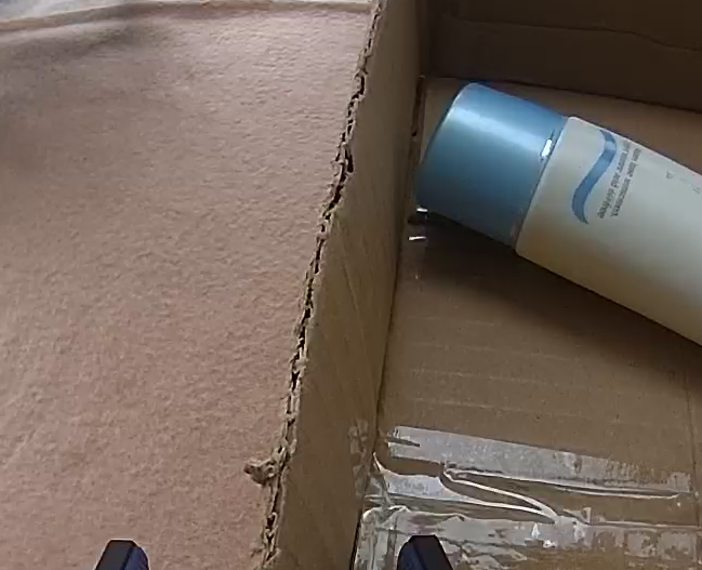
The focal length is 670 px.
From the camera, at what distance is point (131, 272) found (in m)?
0.185

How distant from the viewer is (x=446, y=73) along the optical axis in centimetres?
23.6

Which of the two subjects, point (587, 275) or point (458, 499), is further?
point (587, 275)

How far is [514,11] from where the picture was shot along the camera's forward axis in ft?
0.710

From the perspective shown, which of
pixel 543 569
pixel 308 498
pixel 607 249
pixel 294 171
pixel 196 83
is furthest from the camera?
pixel 196 83

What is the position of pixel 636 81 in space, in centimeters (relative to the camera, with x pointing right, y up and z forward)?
(10.6, 7.8, 22.4)

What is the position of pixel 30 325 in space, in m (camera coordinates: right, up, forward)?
(-0.090, -0.009, 0.174)

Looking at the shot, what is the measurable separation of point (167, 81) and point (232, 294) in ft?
0.395

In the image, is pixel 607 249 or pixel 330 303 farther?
pixel 607 249

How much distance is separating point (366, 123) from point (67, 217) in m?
0.118

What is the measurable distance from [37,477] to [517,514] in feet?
0.367

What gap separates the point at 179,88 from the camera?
0.249 meters

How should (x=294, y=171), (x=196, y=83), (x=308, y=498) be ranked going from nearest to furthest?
(x=308, y=498), (x=294, y=171), (x=196, y=83)

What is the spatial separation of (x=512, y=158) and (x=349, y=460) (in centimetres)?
8.4

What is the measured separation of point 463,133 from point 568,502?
0.296ft

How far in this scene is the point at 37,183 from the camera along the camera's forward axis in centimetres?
21.7

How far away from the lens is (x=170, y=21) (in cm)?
29.0

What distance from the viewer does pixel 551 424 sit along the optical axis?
14.6cm

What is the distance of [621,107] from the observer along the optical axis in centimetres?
22.6

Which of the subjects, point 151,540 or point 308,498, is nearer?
point 308,498

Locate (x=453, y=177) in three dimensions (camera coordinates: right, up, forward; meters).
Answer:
(0.025, 0.026, 0.161)

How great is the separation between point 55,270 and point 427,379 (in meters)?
0.115

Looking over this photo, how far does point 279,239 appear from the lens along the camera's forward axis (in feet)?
0.625
